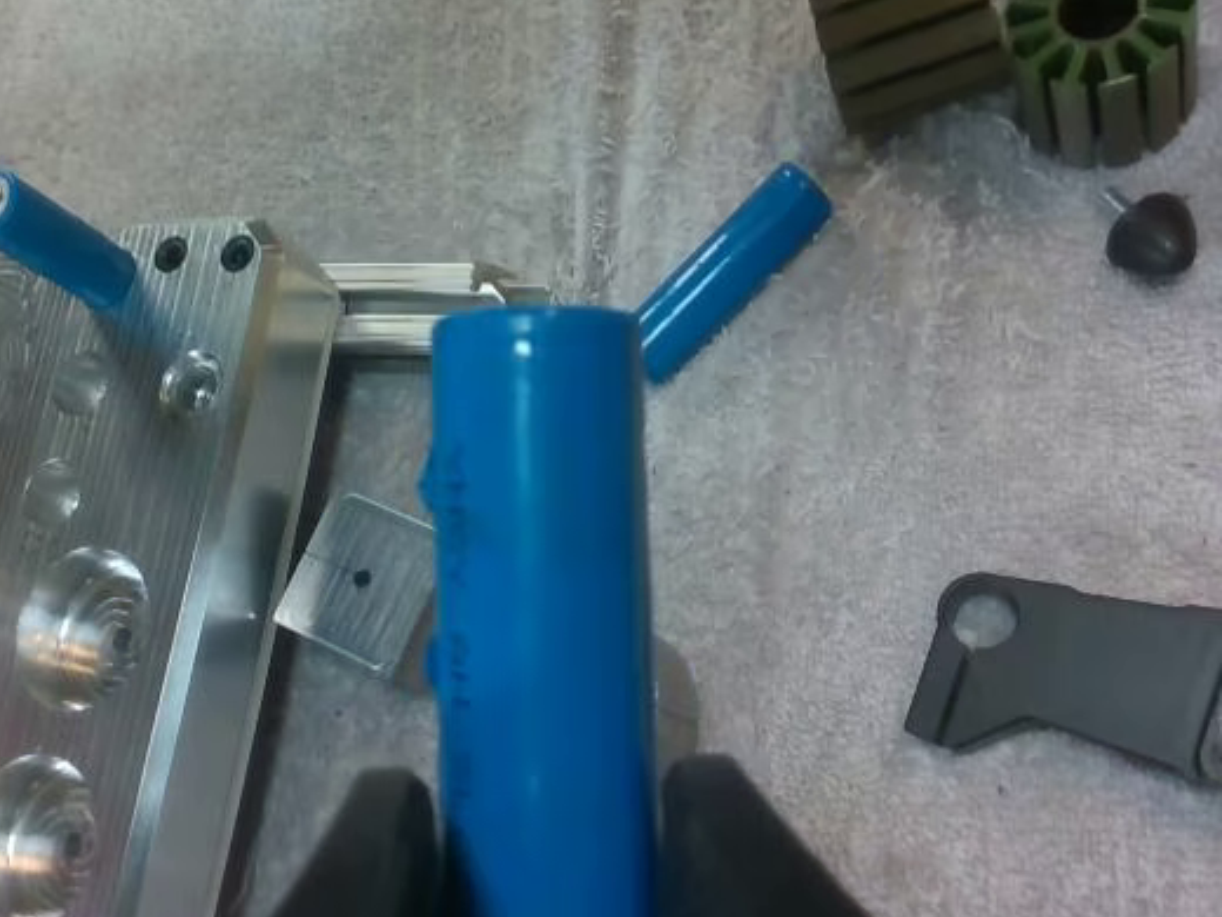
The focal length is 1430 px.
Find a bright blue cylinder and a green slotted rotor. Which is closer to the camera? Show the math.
Bright blue cylinder: pixel (786, 210), depth: about 36.3 cm
Green slotted rotor: pixel (1098, 22), depth: about 32.3 cm
Depths: 32.3 < 36.3
Answer: green slotted rotor
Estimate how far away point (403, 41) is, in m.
0.451
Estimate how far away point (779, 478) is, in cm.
35.7
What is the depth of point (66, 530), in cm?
37.3
